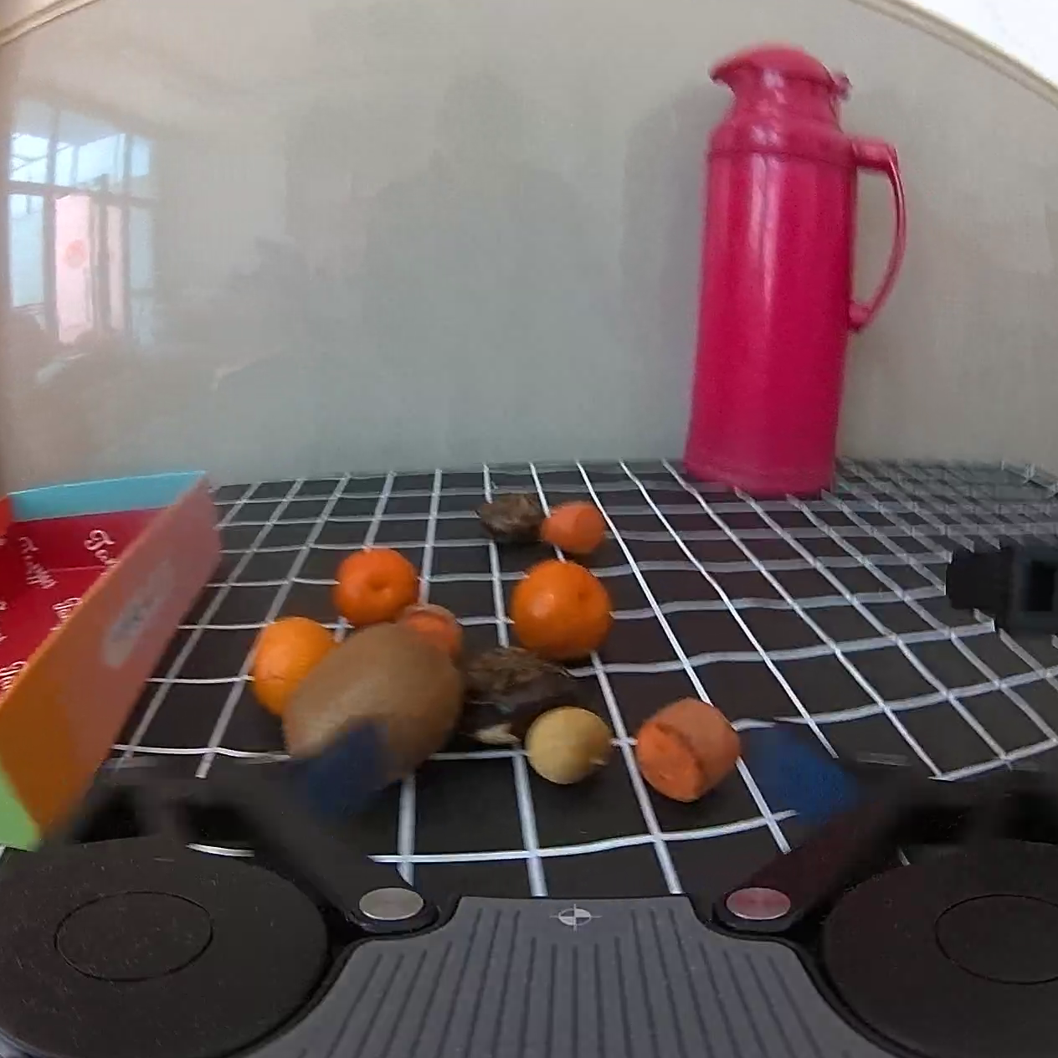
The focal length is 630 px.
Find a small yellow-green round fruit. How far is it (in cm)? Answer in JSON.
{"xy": [568, 742], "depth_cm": 20.0}
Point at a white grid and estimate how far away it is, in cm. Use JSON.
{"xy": [744, 598], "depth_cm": 33.3}
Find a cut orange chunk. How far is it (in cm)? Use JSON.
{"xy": [687, 749], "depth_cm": 18.9}
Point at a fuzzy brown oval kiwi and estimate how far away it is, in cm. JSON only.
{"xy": [376, 695], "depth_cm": 18.4}
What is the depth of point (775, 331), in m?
0.447
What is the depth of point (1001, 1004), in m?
0.037
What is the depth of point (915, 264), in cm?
54.8
